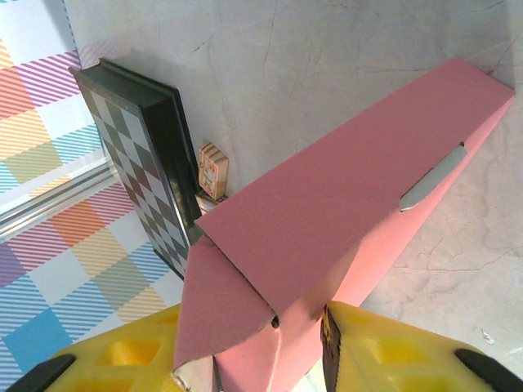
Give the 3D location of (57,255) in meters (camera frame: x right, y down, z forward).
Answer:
(-0.431, 0.125, 0.685)

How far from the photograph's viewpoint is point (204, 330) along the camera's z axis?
63mm

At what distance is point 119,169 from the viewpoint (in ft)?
1.558

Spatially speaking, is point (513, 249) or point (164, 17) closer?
point (513, 249)

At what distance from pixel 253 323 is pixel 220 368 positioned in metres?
0.017

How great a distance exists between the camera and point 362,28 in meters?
0.151

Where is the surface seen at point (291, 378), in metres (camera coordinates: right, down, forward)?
(0.012, 0.064, 0.113)

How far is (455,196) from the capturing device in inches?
6.38

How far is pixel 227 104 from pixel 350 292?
19.7cm

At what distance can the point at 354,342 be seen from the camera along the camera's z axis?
6.7 centimetres

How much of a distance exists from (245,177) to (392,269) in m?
0.150

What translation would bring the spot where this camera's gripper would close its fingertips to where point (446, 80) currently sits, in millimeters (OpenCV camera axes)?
(71, -80, 29)

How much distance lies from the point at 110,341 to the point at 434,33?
156 mm

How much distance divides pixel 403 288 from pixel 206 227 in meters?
0.197

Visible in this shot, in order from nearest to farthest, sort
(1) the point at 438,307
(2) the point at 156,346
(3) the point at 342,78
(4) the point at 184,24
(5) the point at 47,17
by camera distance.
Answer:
(2) the point at 156,346, (3) the point at 342,78, (1) the point at 438,307, (4) the point at 184,24, (5) the point at 47,17

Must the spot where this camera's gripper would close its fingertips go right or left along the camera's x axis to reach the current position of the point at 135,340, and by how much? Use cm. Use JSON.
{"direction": "left", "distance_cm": 2.9}

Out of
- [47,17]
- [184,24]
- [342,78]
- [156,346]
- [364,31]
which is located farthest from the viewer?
[47,17]

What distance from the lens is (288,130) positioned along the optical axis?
0.226m

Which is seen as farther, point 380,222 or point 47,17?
point 47,17

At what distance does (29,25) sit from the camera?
431 mm

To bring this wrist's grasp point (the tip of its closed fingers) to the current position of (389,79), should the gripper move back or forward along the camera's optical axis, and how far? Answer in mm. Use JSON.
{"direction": "forward", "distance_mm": 62}

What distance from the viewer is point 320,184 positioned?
3.42 inches

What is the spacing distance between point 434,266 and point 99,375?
0.194 metres

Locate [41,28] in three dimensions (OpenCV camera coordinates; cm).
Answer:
(-30.1, -23.6, 44.4)

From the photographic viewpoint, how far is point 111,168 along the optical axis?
0.751 metres

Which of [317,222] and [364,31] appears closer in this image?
[317,222]

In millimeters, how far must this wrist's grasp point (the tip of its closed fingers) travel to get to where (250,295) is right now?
29
